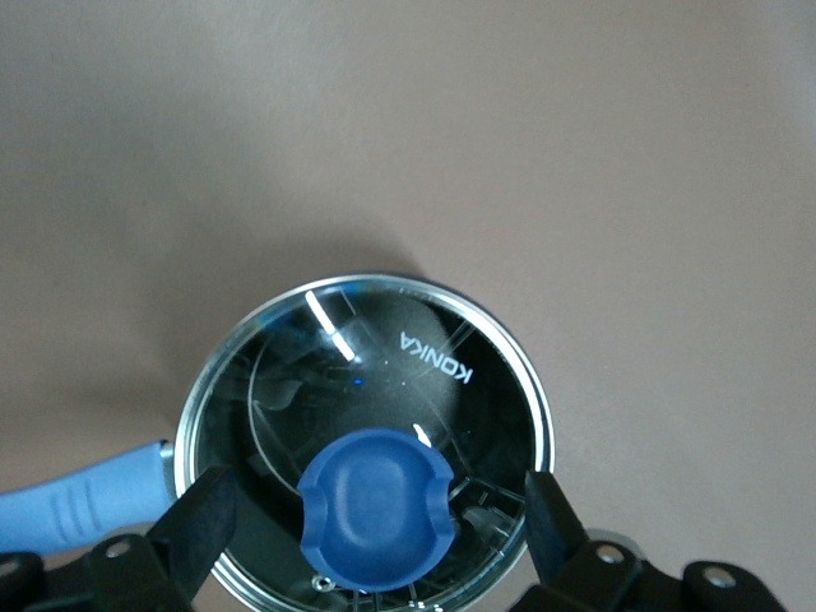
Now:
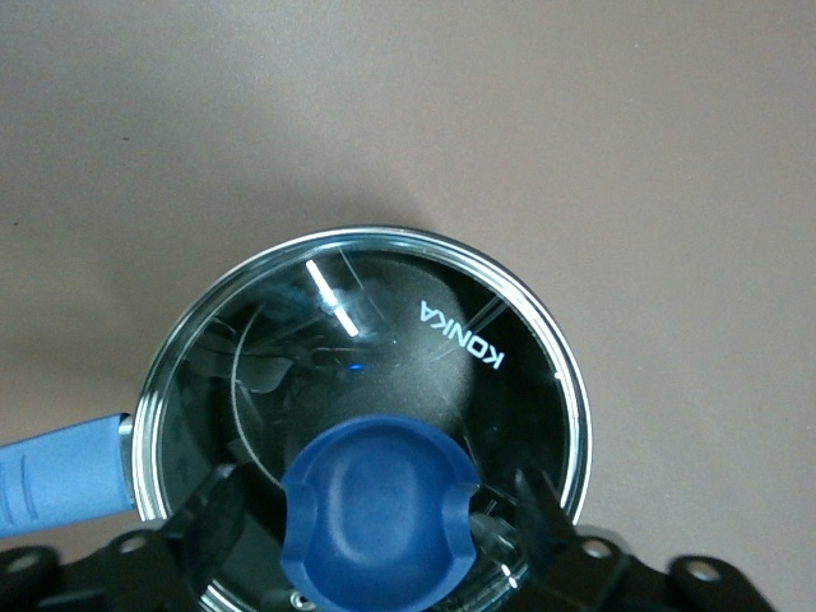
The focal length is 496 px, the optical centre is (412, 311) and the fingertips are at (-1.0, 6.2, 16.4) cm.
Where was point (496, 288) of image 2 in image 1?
[464, 317]
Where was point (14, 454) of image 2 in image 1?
[79, 480]
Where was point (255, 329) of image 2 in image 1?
[266, 357]
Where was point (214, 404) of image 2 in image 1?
[235, 424]
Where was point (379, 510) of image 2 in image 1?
[377, 504]
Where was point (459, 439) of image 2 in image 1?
[444, 441]
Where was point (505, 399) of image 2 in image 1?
[488, 404]
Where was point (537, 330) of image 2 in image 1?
[501, 349]
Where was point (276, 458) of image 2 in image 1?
[291, 467]
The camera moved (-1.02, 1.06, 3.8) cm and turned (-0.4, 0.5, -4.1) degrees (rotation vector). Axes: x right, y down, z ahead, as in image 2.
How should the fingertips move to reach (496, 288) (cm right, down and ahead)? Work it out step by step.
In image 1: (464, 317)
Lens distortion: small
Without the rotation = (464, 317) rotated by (0.4, -0.5, 4.1) degrees = (459, 317)
Parallax in x = 459 - 496 = -37 px
Pixels from centre = 459 - 412 = 47 px
Depth = (focal length · move right - pixels from centre · move ahead) / parallax = (496 · (-1.02) - 47 · 3.8) / (-37) = (-505.92 - 178.6) / (-37) = -684.52 / (-37) = 18.5 cm
Right of the camera = (x - centre x) · depth / focal length = (496 - 412) · 18.5 / 496 = 3.1 cm
Down from the camera = (y - centre y) · depth / focal length = (288 - 311) · 18.5 / 496 = -0.9 cm
From the fingertips = (right, down, depth) - fingertips = (3.1, -0.9, 18.5) - (-1.0, 6.2, 16.4) = (4.1, -7.1, 2.1) cm
If I closed now, would that point be between the fingertips? no
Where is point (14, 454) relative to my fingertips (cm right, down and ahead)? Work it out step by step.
In image 1: (79, 480)
Lens distortion: small
Without the rotation = (79, 480) rotated by (0.4, -0.5, 4.1) degrees = (62, 453)
Parallax in x = 62 - 14 = 48 px
Pixels from centre = 62 - 412 = -350 px
Depth = (focal length · move right - pixels from centre · move ahead) / parallax = (496 · (-1.02) - (-350) · 3.8) / 48 = (-505.92 - (-1330)) / 48 = 824.08 / 48 = 17.2 cm
Right of the camera = (x - centre x) · depth / focal length = (14 - 412) · 17.2 / 496 = -13.8 cm
Down from the camera = (y - centre y) · depth / focal length = (454 - 311) · 17.2 / 496 = 5.0 cm
From the fingertips = (right, down, depth) - fingertips = (-13.8, 5.0, 17.2) - (-1.0, 6.2, 16.4) = (-12.8, -1.2, 0.8) cm
If I closed now, would that point be between the fingertips? no
